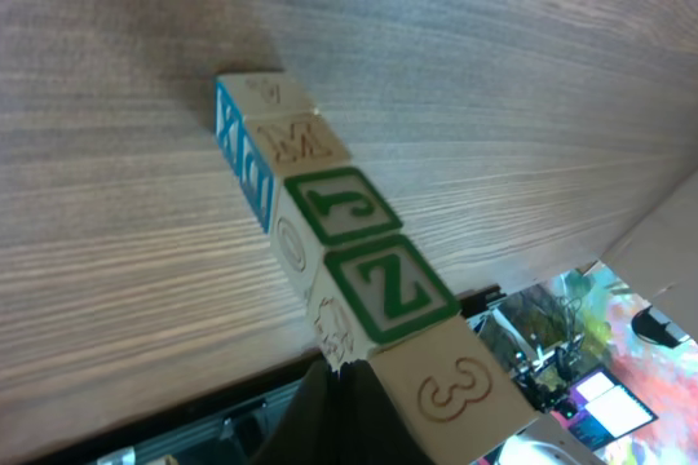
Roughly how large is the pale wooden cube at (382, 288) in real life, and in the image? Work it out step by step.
Physical size ~ 3.9 cm
Edge pixels: (311, 324), (428, 266)
Size in pixels = sqrt((428 - 311)**2 + (324 - 266)**2) = 131 px
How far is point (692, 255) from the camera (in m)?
0.728
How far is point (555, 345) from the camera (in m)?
2.214
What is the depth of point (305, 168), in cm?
13.4
